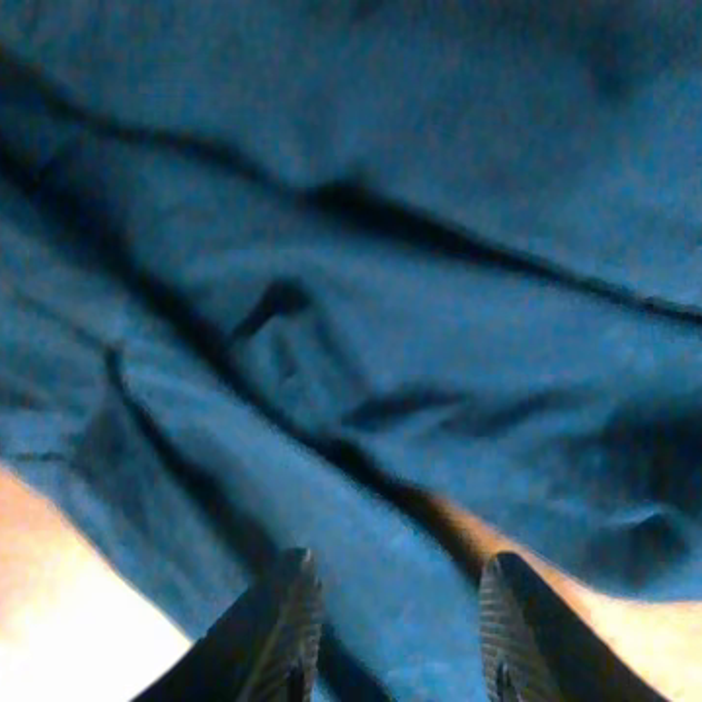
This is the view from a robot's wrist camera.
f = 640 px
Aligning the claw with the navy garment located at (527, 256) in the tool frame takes 3.5 centimeters right and 2.2 centimeters up.
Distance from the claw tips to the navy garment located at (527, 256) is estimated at 10.5 centimeters.
